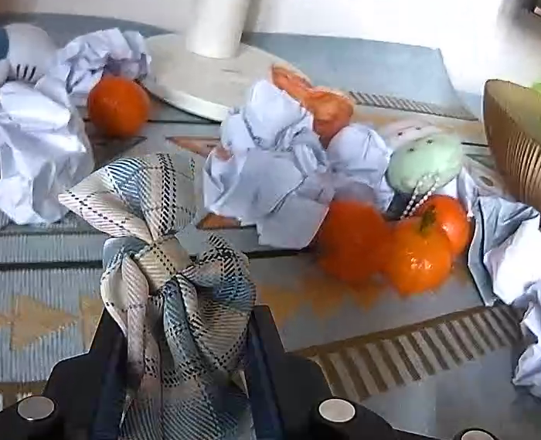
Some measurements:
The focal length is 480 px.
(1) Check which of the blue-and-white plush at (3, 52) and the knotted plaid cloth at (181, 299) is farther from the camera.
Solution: blue-and-white plush
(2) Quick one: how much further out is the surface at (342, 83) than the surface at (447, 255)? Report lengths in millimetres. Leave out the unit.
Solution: 244
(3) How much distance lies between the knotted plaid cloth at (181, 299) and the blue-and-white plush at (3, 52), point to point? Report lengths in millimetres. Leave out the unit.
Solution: 265
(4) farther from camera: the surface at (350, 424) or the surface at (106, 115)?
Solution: surface at (106, 115)
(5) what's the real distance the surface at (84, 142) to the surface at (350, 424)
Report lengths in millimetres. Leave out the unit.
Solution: 181
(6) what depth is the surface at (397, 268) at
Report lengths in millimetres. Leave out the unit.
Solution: 236
